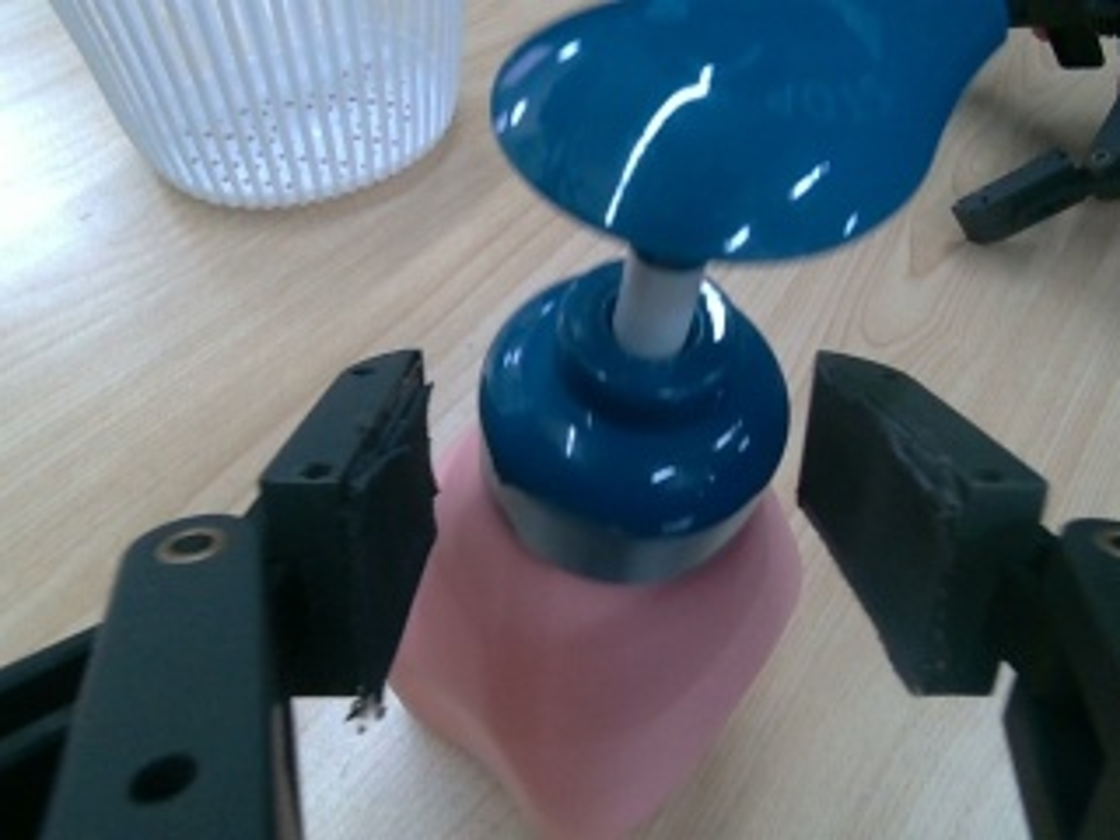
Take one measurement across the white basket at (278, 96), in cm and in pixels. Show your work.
Physical size: about 11.6 cm
Edges: (110, 103), (453, 103)
Size in the image = 453 - 110 = 343 px
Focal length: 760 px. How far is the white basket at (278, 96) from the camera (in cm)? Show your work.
Depth = focal length * physical size / size in the image = 760 * 11.6 / 343 = 25.7 cm
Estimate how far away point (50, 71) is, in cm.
32.2
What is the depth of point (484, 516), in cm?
11.5
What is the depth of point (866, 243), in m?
0.295
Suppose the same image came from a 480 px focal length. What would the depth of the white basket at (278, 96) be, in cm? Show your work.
Depth = focal length * physical size / size in the image = 480 * 11.6 / 343 = 16.2 cm
